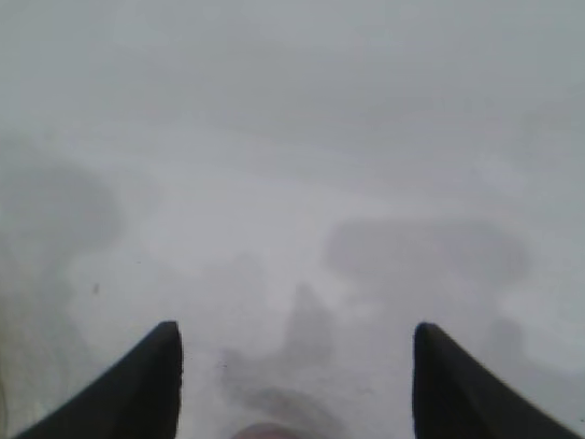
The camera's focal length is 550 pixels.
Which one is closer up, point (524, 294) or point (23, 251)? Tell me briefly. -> Going with point (524, 294).
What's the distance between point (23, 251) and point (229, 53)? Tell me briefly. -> Somewhere around 14.6 cm.
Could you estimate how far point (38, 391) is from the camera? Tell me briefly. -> Approximately 27.0 cm.
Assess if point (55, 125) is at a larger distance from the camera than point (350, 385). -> Yes.
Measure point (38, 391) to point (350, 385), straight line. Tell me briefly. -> Just about 15.1 cm.
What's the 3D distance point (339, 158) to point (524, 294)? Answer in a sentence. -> That's roughly 9.9 cm.
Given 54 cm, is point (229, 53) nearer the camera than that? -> Yes.
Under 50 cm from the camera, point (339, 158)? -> Yes.
